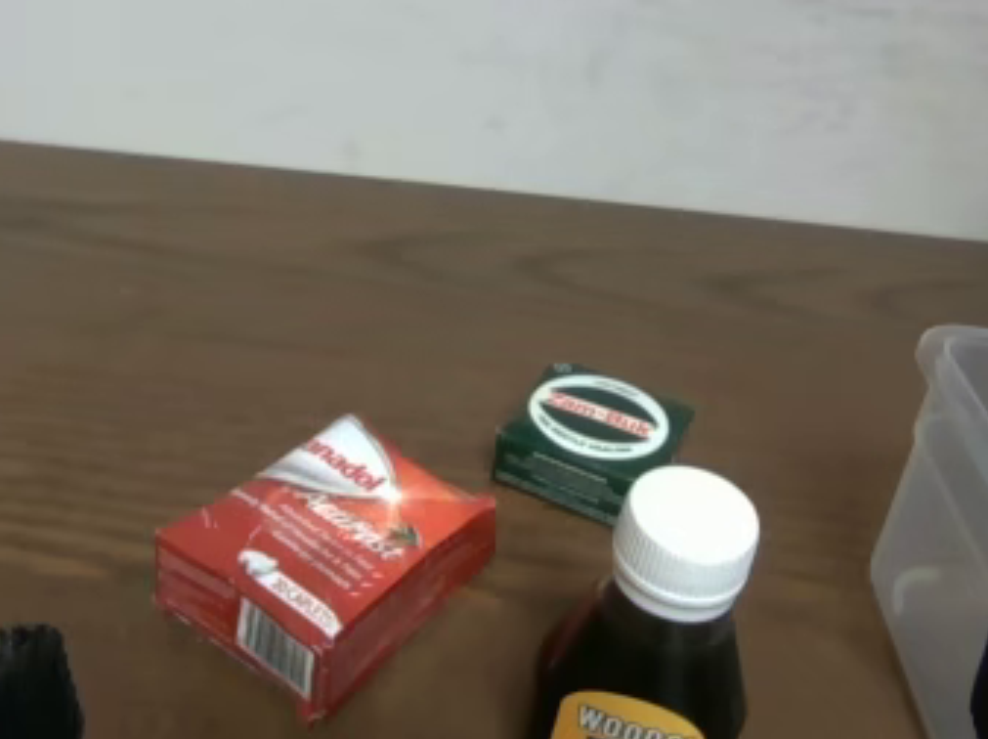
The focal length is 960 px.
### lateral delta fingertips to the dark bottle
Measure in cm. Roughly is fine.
right: 3

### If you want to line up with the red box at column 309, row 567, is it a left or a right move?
left

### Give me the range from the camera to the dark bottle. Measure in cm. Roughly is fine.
22

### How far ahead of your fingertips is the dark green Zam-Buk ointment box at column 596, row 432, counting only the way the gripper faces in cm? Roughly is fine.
24

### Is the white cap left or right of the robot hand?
right

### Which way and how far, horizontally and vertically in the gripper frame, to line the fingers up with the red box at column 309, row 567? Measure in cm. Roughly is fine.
left: 6, down: 11

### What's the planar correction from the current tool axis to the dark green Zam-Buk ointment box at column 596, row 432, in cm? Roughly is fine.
right: 4, down: 13

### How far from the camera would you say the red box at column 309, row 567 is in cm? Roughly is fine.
28

